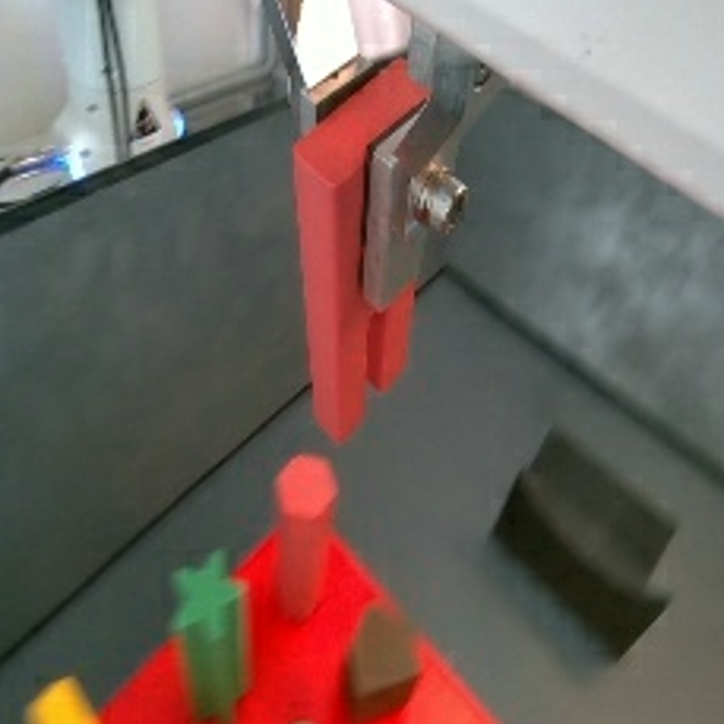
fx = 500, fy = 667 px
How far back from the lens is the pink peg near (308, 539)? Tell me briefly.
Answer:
Roughly 284 mm from the viewpoint.
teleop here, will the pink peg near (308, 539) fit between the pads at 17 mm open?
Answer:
no
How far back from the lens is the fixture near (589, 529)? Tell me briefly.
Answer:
Roughly 454 mm.
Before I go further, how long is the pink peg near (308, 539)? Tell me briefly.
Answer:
95 mm or so.
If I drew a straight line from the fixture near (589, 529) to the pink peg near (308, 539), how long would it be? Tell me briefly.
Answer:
308 mm or so.
